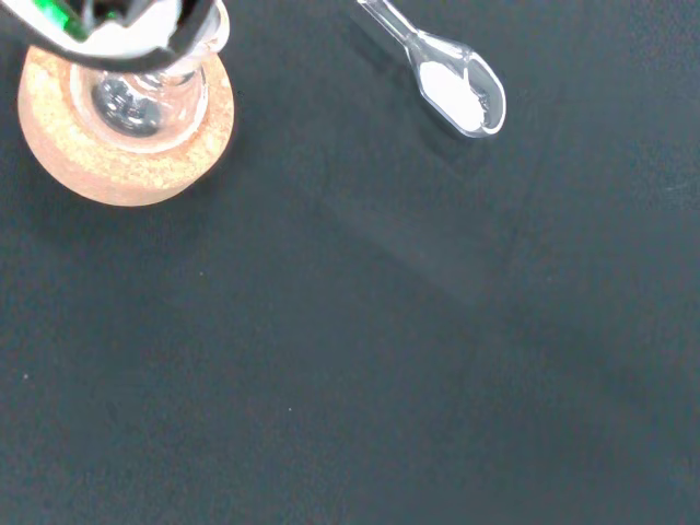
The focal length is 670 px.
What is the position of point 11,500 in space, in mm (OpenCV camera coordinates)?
(-123, 86, 243)

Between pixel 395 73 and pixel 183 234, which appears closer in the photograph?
pixel 183 234

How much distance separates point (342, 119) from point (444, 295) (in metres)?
0.11

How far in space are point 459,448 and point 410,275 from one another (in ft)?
0.31

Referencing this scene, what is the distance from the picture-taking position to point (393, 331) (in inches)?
13.39

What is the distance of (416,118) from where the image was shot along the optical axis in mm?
369

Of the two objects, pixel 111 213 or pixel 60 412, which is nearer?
pixel 60 412

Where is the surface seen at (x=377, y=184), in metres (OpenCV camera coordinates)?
(0.013, -0.042, 0.349)

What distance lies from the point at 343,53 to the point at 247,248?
0.12m

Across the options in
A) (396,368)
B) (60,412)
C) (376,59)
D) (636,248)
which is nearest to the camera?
(60,412)

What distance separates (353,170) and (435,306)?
85 mm

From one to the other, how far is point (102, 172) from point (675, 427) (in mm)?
389

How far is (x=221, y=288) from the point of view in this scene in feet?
0.97

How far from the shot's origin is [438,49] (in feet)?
1.20

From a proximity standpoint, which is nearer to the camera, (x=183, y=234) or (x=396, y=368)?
(x=183, y=234)

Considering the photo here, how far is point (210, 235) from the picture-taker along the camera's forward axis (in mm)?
297

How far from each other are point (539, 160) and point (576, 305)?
9.3 centimetres

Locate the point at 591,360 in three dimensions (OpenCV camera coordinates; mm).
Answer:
(146, 60, 412)

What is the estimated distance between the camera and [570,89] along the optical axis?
44.0cm

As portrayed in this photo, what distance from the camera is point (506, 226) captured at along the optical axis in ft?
1.29

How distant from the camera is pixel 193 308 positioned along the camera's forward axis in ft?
0.94

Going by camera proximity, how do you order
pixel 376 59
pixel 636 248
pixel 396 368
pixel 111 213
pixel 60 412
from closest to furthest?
1. pixel 60 412
2. pixel 111 213
3. pixel 396 368
4. pixel 376 59
5. pixel 636 248

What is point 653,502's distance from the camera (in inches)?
16.62
